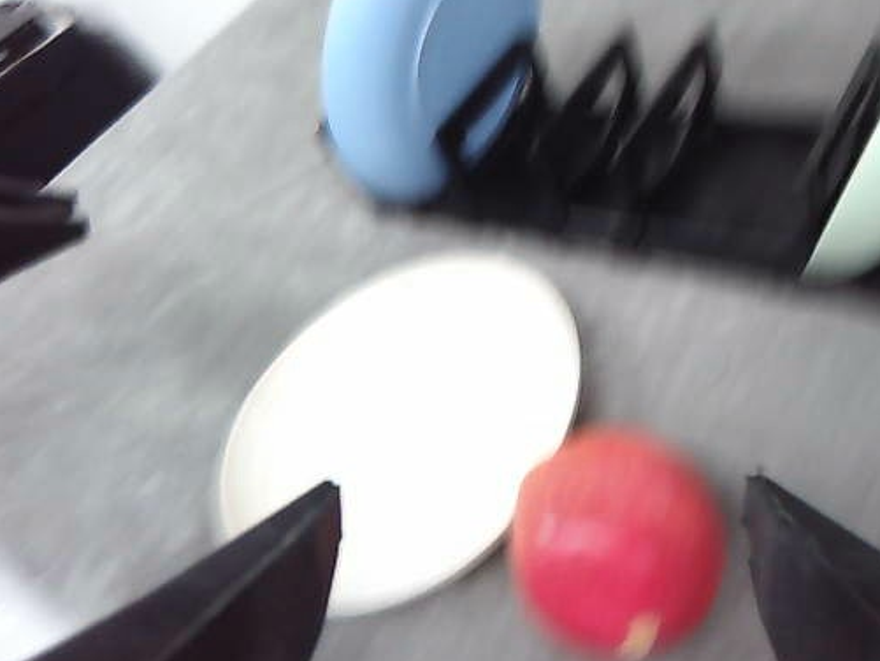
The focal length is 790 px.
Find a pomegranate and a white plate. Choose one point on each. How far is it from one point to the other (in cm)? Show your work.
Pomegranate: at (617, 540), depth ≈ 26.1 cm
White plate: at (404, 415), depth ≈ 42.6 cm
Difference across the image ≈ 10.0 cm
Depth difference = 42.6 - 26.1 = 16.5 cm
Distance = √(difference across the image² + depth difference²) = √(10.0² + 16.5²) = 19.3 cm
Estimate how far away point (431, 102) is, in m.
0.436
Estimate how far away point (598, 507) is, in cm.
26.8
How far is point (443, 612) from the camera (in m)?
0.346
